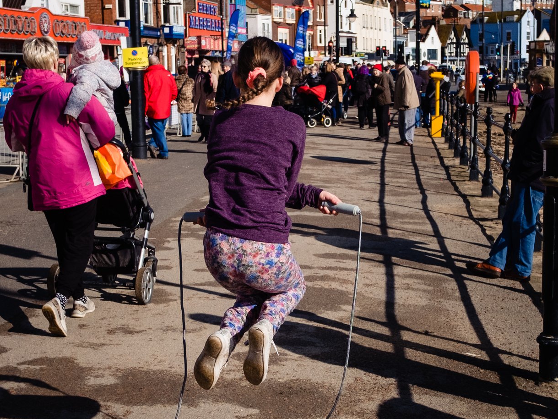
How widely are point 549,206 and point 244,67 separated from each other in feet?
7.27

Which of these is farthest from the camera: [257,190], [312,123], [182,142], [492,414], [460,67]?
[460,67]

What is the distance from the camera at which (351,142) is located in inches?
926

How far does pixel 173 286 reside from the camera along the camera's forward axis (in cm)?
768

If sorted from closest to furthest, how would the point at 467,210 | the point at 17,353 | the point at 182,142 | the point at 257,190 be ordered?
the point at 257,190 → the point at 17,353 → the point at 467,210 → the point at 182,142

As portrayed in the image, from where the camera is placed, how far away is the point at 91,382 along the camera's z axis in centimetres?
535

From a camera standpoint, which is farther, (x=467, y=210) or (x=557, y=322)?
(x=467, y=210)

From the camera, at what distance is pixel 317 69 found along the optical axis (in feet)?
177

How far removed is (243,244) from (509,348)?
8.97ft

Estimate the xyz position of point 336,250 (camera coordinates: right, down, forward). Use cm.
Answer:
(57, 41, 932)

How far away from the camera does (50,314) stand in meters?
5.95

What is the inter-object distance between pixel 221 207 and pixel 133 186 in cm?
318

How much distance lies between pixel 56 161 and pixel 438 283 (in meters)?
3.42

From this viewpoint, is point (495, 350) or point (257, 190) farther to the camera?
point (495, 350)

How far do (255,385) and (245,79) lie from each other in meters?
1.52

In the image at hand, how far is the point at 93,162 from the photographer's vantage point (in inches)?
251

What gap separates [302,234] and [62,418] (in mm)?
5655

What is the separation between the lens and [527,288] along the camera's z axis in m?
7.79

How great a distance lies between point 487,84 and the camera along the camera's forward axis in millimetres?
53003

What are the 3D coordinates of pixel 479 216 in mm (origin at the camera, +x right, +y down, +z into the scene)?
(2535, 84, 11726)

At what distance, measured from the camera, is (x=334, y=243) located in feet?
32.0

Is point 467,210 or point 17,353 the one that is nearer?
point 17,353

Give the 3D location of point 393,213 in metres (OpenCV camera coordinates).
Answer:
(1.44, 0.05, 11.72)
